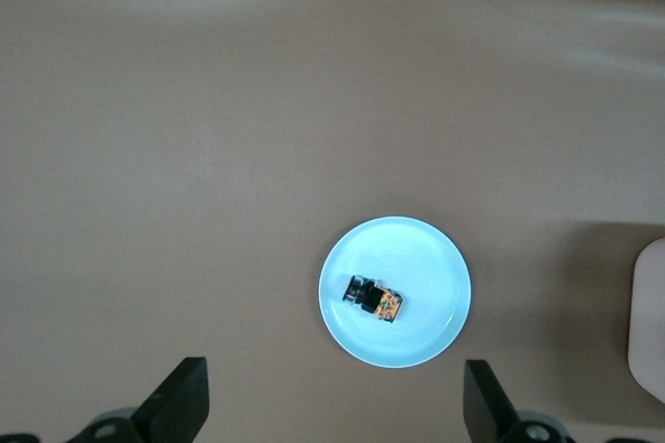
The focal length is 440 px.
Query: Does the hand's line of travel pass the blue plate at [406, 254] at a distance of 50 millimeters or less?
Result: No.
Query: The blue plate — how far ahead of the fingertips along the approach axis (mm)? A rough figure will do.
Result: 382 millimeters.
